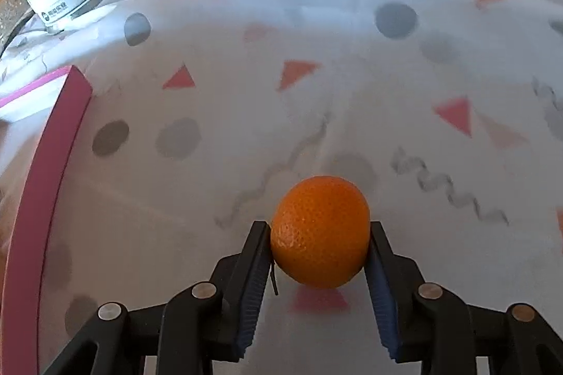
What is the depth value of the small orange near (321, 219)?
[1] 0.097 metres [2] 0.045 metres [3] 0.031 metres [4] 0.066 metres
1
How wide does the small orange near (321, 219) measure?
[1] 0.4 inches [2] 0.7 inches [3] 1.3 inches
3
